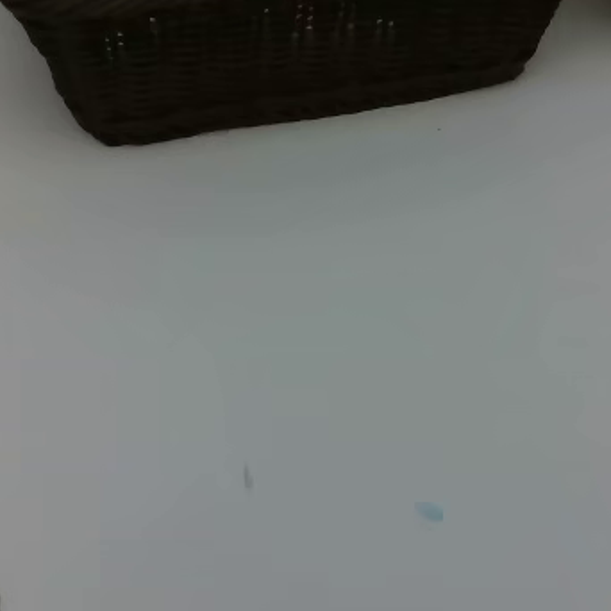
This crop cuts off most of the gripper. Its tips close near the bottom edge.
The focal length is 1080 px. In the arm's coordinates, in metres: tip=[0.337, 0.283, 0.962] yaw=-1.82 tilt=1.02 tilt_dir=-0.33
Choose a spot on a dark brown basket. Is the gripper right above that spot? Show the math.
Dark brown basket: at (293, 45)
Going straight down, the gripper lands: below the picture
Gap right in the picture: about 0.007 m
Gap up in the picture: about 0.355 m
Picture right, in the arm's axes = (cos(yaw), sin(yaw)) = (cos(-1.82), sin(-1.82)) = (-0.247, -0.969)
Picture up, in the arm's axes = (-sin(yaw), cos(yaw)) = (0.969, -0.247)
Move = gap right * picture right + gap up * picture up = 0.007 * (-0.247, -0.969) + 0.355 * (0.969, -0.247) = (0.342, -0.094) m
Target = tip + move = (0.337, 0.283) + (0.342, -0.094) = (0.679, 0.189) m
Distance to move = sqrt(0.342^2 + (-0.094)^2) = 0.355 m
Lined up (within 0.02 m)? 0.355 >= 0.02, so no
